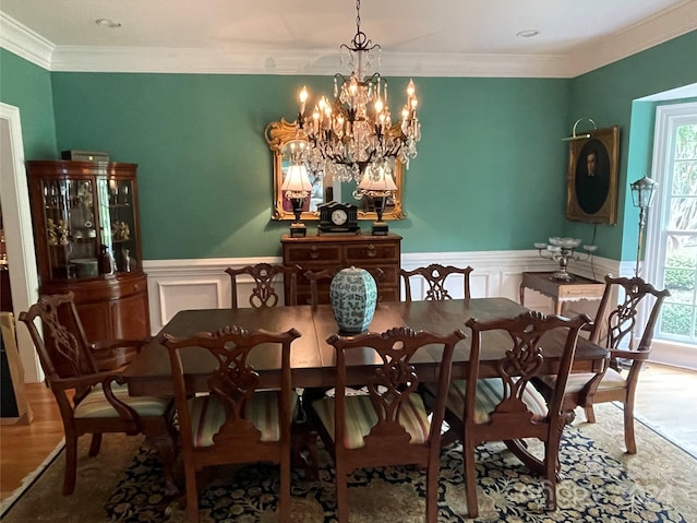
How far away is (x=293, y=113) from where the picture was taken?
14.4 ft

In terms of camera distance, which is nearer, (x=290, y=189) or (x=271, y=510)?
(x=271, y=510)

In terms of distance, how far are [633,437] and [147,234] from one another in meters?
4.01

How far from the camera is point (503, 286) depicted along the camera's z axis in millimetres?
4862

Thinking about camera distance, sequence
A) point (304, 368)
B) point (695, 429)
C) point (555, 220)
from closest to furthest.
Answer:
1. point (304, 368)
2. point (695, 429)
3. point (555, 220)

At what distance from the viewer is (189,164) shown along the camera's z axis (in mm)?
4376

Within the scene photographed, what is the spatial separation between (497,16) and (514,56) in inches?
44.7

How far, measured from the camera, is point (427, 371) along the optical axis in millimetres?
2147

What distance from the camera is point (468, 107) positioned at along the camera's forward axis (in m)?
4.58

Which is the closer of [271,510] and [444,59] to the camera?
[271,510]

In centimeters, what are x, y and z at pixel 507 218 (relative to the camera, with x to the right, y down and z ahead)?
(156, -42, 477)

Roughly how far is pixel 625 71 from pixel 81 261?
4.65 metres

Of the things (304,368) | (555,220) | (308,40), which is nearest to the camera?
(304,368)

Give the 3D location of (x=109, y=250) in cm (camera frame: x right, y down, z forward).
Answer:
(-200, -9, 407)

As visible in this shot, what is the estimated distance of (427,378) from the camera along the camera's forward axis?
7.09 feet

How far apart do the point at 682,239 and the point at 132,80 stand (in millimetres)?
4829

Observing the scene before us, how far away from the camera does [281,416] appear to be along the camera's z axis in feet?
6.71

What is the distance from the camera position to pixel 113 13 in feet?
10.7

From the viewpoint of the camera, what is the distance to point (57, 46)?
3.99m

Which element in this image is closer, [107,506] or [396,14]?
[107,506]

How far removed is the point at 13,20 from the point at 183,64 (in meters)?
1.23

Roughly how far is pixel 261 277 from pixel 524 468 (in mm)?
1997

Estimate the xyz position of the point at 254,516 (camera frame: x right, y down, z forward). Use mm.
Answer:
(-439, 1193, 2279)
